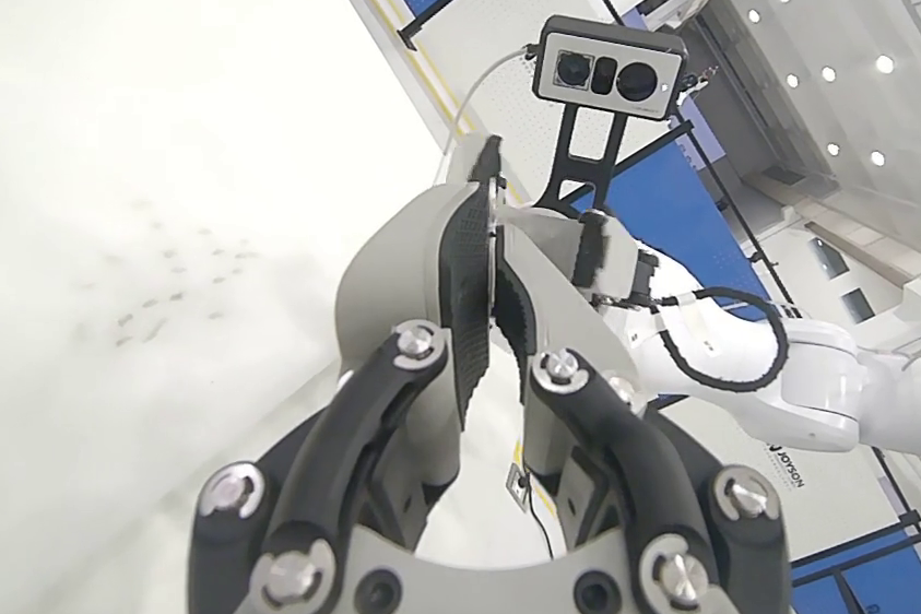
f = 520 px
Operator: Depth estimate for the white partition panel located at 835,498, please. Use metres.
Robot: 3.333m
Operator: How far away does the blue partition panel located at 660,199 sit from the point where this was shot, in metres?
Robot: 3.127m
